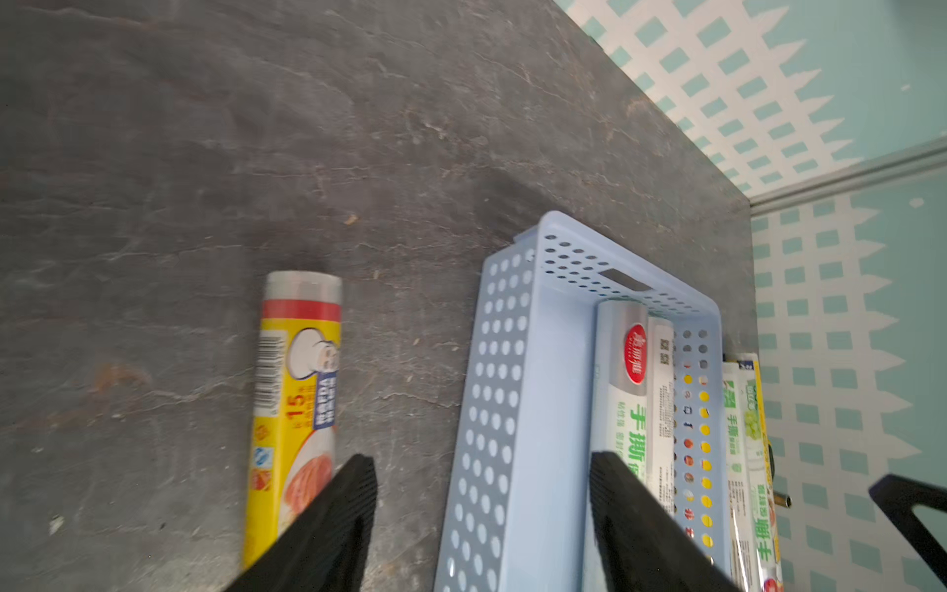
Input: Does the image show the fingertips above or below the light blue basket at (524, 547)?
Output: Above.
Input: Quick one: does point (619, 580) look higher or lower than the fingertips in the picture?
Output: Lower.
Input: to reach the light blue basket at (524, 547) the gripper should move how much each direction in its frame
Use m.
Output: Right by 0.039 metres, then down by 0.211 metres, then forward by 0.089 metres.
